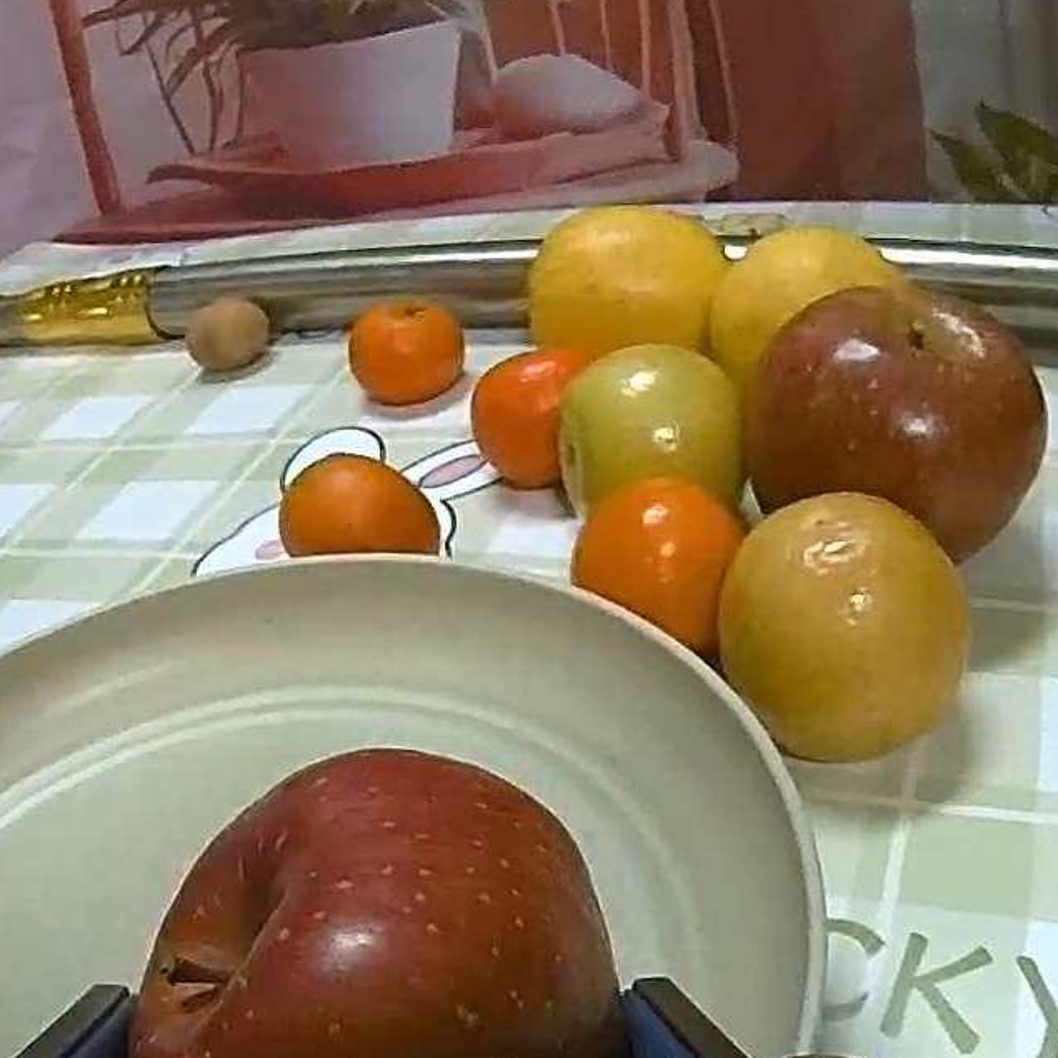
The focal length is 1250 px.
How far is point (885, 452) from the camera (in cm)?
22.4
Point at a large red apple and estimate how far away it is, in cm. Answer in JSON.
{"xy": [377, 1018], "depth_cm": 10.8}
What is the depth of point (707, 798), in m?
0.197
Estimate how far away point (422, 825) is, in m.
0.123
